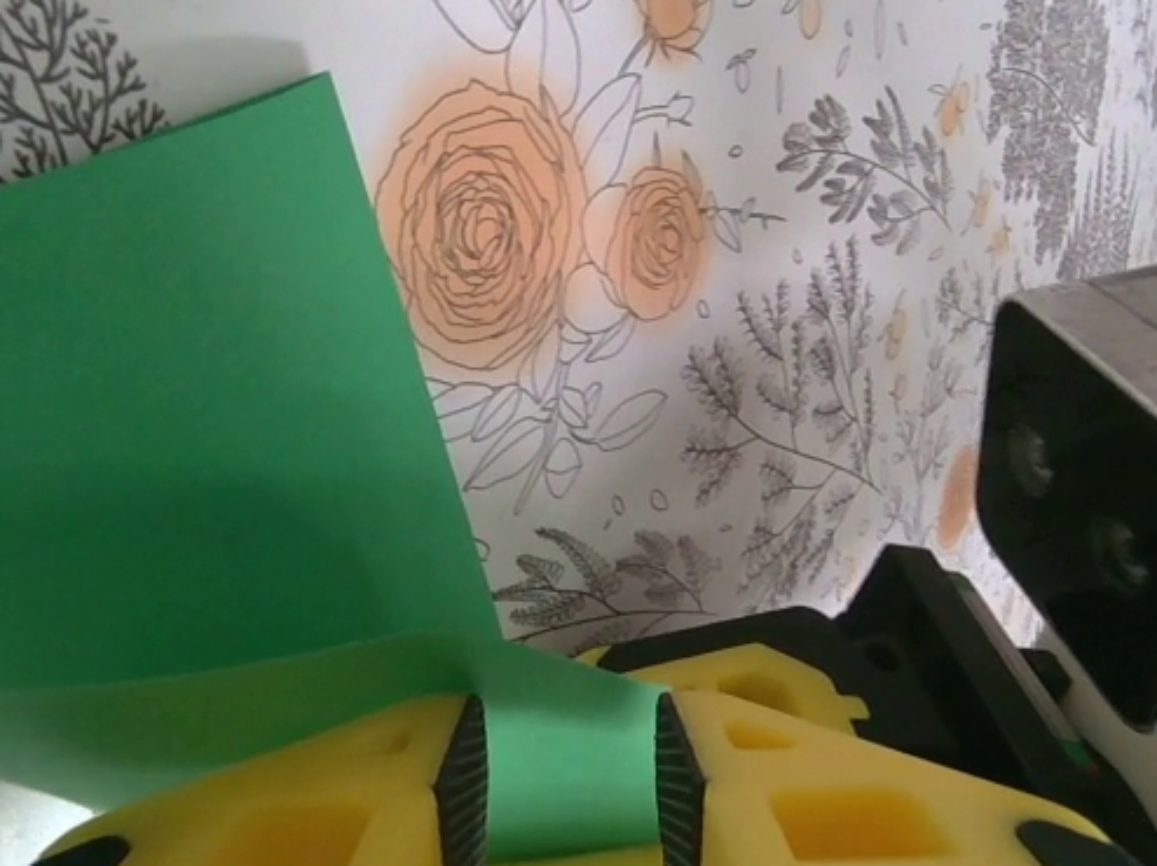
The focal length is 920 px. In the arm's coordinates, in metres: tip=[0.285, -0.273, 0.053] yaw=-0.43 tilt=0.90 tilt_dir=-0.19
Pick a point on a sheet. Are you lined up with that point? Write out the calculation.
Sheet: pixel (99, 443)
Going straight down, the gripper lands at: (546, 718)
Gap right in the picture ≈ -0.028 m
Gap up in the picture ≈ 0.031 m
Picture right, in the arm's axes = (cos(yaw), sin(yaw)) = (cos(-0.43), sin(-0.43)) = (0.909, -0.417)
Picture up, in the arm's axes = (-sin(yaw), cos(yaw)) = (0.417, 0.909)
Move = gap right · picture right + gap up · picture up = -0.028 · (0.909, -0.417) + 0.031 · (0.417, 0.909) = (-0.013, 0.040) m
Target = tip + move = (0.285, -0.273) + (-0.013, 0.040) = (0.272, -0.233) m
Length of the move = √((-0.013)² + 0.040²) = 0.042 m
Lined up (within 0.02 m)? 0.042 ≥ 0.02, so no
